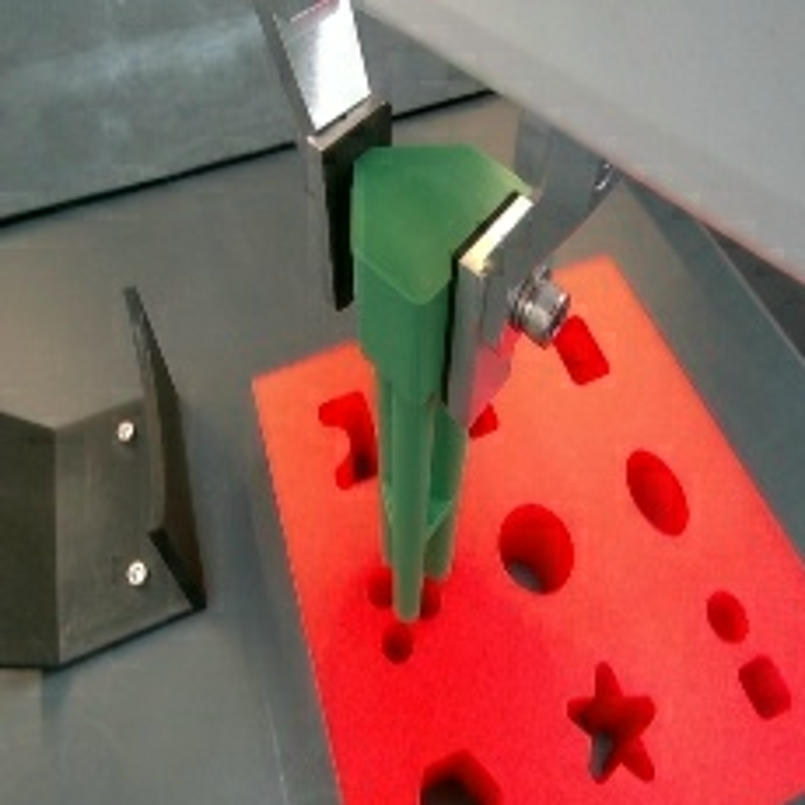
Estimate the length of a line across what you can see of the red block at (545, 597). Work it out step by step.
Actual size ≈ 22.7 cm
Endpoints: (316, 677), (773, 519)
Size in the image = √((773 - 316)² + (677 - 519)²) = 484 px
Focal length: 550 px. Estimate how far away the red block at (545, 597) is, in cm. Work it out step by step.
Depth = focal length · actual size / size in the image = 550 · 22.7 / 484 = 25.8 cm
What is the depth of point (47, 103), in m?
0.428
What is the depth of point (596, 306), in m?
0.325
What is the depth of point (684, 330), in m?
0.384
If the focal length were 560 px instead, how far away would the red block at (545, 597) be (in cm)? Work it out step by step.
Depth = focal length · actual size / size in the image = 560 · 22.7 / 484 = 26.3 cm
